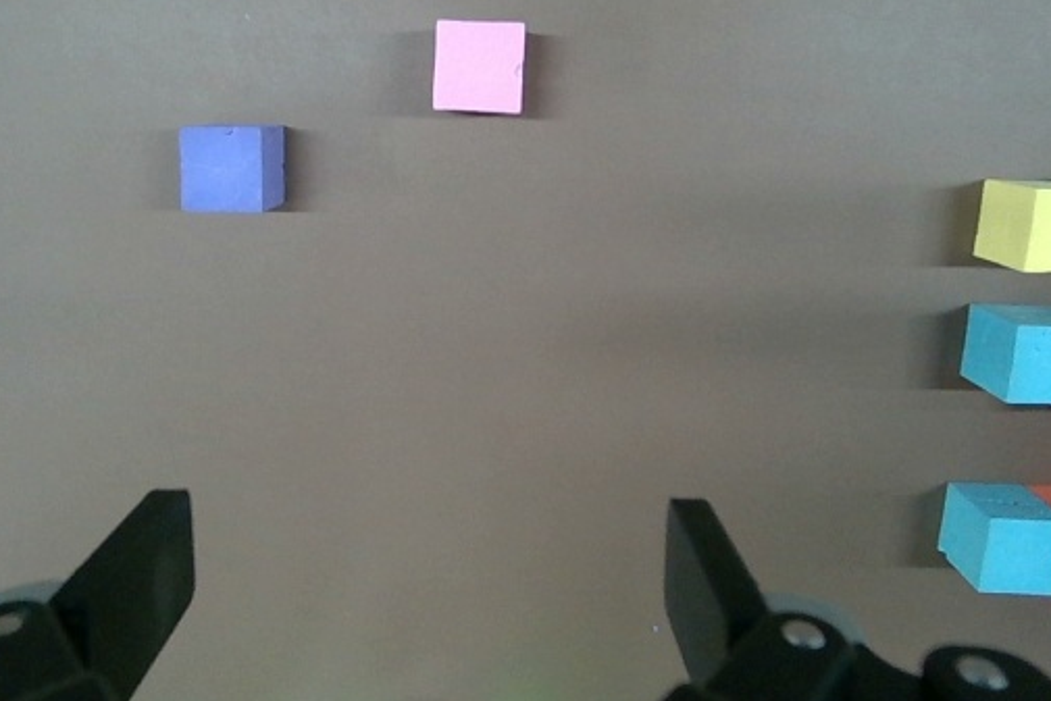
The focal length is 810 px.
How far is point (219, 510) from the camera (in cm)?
67.1
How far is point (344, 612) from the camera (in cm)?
68.3
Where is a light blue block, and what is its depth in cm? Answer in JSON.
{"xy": [1027, 352], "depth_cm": 56.6}
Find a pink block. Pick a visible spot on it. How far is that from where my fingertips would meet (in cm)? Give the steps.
Where the fingertips would meet: pixel (430, 540), depth ~ 16.4 cm
Pink block: pixel (481, 55), depth ~ 53.9 cm
Forward = object depth - fingertip depth = 53.9 - 16.4 = 37.5 cm
Right of the fingertips ~ 1.1 cm
Down from the fingertips ~ -18.3 cm
Distance = sqrt(forward**2 + right**2 + down**2) = sqrt(37.5**2 + 1.1**2 + (-18.3)**2) = 41.7 cm
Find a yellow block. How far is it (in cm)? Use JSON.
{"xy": [1037, 225], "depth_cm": 54.7}
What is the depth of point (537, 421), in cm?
64.8
